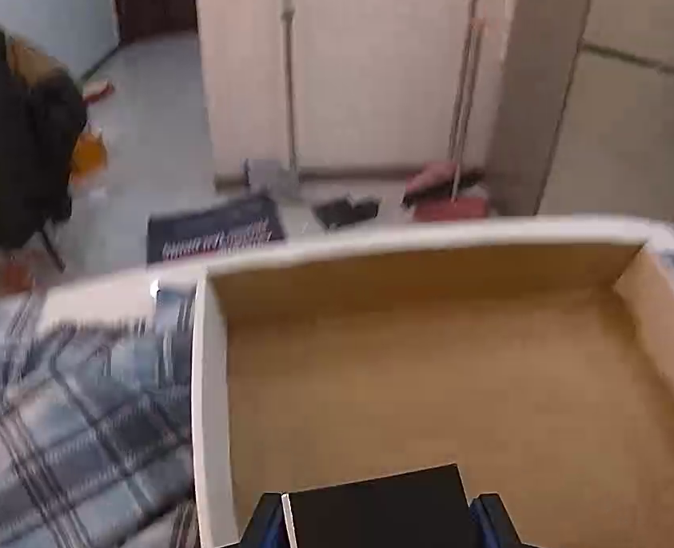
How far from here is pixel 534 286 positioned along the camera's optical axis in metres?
0.251

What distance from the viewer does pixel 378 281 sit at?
23.5 centimetres

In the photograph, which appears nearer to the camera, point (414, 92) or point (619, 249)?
point (619, 249)

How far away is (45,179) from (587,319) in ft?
4.292

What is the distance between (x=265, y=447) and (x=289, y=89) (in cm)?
143.2

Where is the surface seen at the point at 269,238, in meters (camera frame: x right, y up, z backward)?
(-0.207, 0.113, -1.496)

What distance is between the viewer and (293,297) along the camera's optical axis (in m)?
0.233

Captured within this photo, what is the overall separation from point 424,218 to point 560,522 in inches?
55.43

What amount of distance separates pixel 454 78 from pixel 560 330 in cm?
140.7

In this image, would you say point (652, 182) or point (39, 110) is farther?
point (652, 182)

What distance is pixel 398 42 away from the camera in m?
1.382

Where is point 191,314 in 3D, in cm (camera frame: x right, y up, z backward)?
(-7.9, -2.0, -26.0)

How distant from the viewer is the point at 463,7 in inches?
51.29

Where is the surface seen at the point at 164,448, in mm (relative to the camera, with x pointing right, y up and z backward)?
(-80, -75, -202)

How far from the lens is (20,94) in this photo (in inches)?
38.20

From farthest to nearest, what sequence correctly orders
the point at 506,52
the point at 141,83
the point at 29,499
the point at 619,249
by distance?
1. the point at 141,83
2. the point at 506,52
3. the point at 619,249
4. the point at 29,499

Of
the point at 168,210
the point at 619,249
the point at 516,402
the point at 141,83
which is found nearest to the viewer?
the point at 516,402

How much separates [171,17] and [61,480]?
4.176 m

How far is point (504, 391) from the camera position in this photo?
218 mm

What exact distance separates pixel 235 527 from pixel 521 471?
0.124 metres

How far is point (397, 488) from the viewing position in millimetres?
99

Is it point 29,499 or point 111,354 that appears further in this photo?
point 111,354

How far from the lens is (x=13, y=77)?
95.1 centimetres
